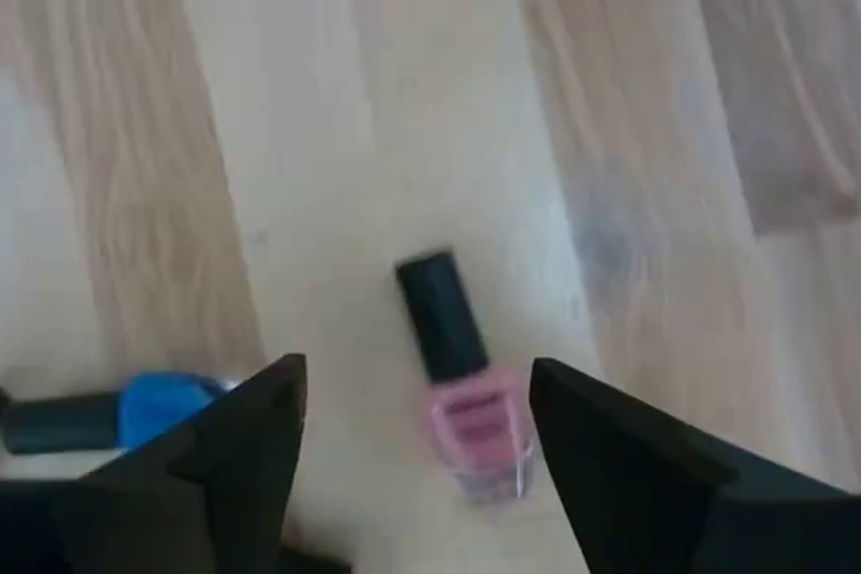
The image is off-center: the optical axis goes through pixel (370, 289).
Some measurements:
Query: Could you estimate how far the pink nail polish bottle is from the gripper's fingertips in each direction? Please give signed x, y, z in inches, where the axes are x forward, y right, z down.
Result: (1.1, 0.7, 0.6)
